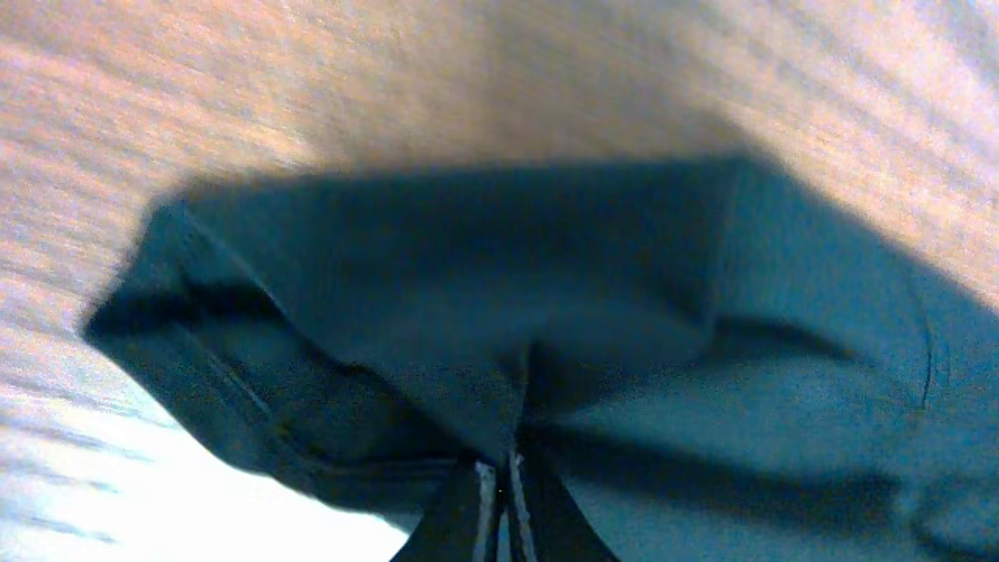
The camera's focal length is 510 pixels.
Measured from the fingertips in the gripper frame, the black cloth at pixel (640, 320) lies 3.6 centimetres right, 0.6 centimetres up and 4.2 centimetres forward.
